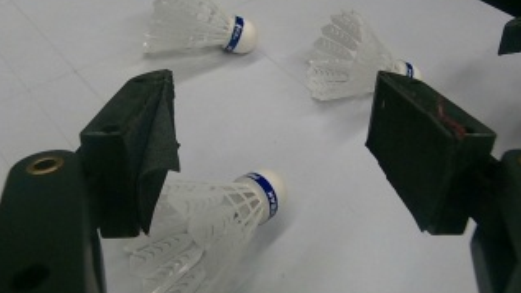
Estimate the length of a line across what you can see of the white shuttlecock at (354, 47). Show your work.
True span ≈ 5.8 cm
Opposite edges: (344, 11), (367, 92)
Span in pixels = √((367 − 344)² + (92 − 11)²) = 84 px
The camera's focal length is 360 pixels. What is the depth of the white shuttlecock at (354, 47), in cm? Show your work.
Depth = focal length × true span / span in pixels = 360 × 5.8 / 84 = 24.9 cm
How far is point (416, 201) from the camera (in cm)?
8.8
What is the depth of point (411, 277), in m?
0.18
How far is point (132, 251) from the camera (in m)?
0.17
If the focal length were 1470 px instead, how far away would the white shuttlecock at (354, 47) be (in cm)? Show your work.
Depth = focal length × true span / span in pixels = 1470 × 5.8 / 84 = 101.5 cm
